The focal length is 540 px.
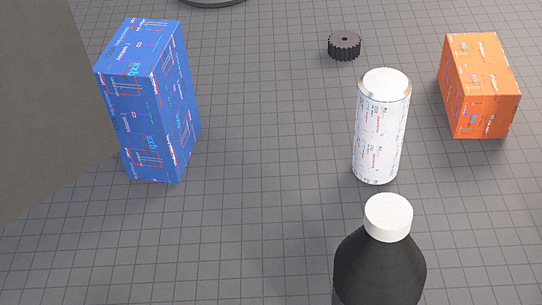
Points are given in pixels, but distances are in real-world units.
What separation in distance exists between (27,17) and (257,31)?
19.12 inches

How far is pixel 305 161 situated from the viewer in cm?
65.9

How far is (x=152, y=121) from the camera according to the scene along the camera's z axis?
57.4 centimetres

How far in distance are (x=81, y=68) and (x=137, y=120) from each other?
12.1cm

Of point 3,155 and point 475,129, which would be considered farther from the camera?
point 475,129

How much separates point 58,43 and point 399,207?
29.3 cm

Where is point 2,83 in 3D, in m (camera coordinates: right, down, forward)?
(-0.205, -0.053, 0.416)

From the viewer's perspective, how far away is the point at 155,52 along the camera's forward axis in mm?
556

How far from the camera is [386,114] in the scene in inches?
21.37

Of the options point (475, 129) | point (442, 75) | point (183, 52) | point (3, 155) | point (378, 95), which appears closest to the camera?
point (3, 155)

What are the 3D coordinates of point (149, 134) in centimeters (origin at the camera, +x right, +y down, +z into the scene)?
(-13.1, -1.9, 59.0)

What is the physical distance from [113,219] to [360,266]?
1.129 feet

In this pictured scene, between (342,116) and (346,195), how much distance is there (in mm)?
132

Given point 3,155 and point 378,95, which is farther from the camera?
point 378,95

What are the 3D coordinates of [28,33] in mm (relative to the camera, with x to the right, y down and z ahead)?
(-183, -90, 412)

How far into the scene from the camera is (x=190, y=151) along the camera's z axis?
67.4cm

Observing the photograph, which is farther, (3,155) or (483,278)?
(483,278)

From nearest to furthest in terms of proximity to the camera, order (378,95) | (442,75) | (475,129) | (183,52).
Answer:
(378,95) → (183,52) → (475,129) → (442,75)

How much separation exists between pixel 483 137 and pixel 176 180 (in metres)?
0.375

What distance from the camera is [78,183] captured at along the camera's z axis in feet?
2.147

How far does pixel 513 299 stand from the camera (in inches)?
20.53

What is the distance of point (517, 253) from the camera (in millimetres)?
556

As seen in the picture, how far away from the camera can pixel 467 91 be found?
0.624 m
